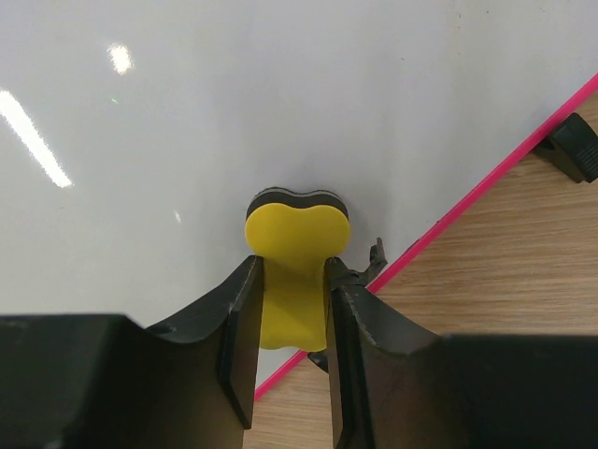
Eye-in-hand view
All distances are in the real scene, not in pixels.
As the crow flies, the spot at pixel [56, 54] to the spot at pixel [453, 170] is 15cm.
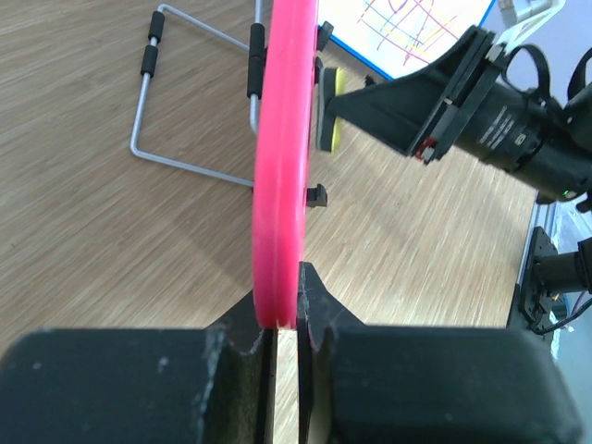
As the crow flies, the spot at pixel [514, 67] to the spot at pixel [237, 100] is 60cm.
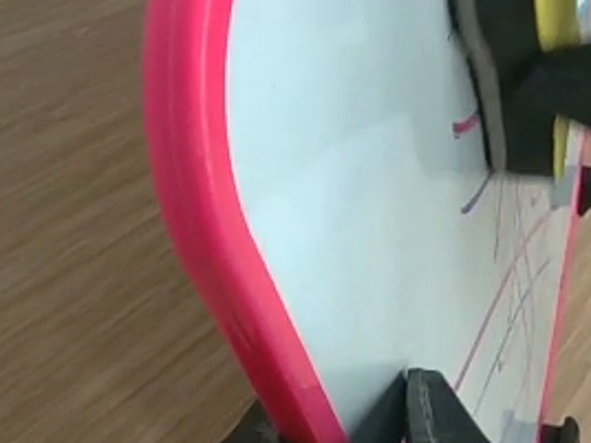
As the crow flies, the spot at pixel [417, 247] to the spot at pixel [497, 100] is 4cm.
